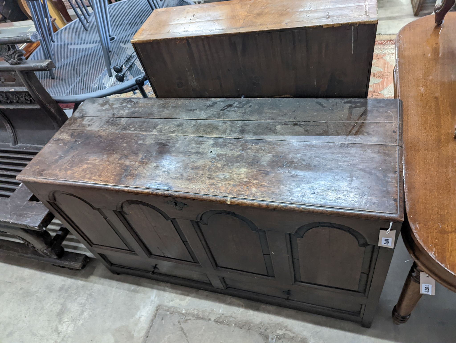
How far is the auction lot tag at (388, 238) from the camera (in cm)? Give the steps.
Endpoints: (391, 230), (391, 248)
Physical size ≈ 5.2 cm
Apparent size = 248 - 230 = 18 px
Focal length ≈ 300 px
Distance = focal length × physical size / apparent size = 300 × 5.2 / 18 = 86.7 cm
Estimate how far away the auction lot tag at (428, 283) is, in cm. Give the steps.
Endpoints: (424, 272), (424, 294)
Physical size ≈ 7.2 cm
Apparent size = 294 - 272 = 22 px
Distance = focal length × physical size / apparent size = 300 × 7.2 / 22 = 98.2 cm
